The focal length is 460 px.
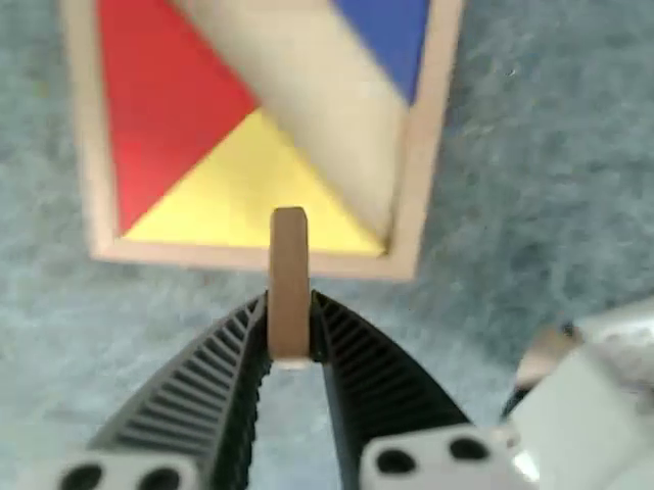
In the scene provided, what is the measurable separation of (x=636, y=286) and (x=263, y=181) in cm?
15.0

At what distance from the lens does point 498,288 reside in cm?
18.3

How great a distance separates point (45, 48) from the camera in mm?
148

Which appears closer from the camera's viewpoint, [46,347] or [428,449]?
[428,449]

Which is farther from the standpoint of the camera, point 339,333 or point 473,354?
point 473,354

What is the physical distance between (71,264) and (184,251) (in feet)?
0.152

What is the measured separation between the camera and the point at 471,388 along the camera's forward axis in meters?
0.204

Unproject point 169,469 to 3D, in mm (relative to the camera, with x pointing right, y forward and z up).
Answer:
(-24, 71, -34)

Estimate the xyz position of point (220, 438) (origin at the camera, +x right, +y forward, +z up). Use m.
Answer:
(-0.018, 0.081, -0.033)

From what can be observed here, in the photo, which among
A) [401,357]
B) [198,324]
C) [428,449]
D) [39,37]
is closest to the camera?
[428,449]

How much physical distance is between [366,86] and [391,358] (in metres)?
0.093

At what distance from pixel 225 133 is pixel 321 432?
14.1 cm

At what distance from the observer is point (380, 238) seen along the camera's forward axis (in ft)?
0.557

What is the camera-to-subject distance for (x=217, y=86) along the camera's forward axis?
15.1cm

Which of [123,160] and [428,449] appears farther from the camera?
[123,160]

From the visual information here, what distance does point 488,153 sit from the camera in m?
0.161

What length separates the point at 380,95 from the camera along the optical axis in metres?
0.153

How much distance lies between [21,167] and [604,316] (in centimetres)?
22.6

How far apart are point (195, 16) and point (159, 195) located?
0.060 m

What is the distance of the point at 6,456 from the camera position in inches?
8.78

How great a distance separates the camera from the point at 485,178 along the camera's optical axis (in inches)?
6.48

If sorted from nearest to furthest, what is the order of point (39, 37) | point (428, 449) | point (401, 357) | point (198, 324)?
point (428, 449) < point (401, 357) < point (39, 37) < point (198, 324)

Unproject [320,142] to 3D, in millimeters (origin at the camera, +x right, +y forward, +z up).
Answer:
(-2, 159, 37)
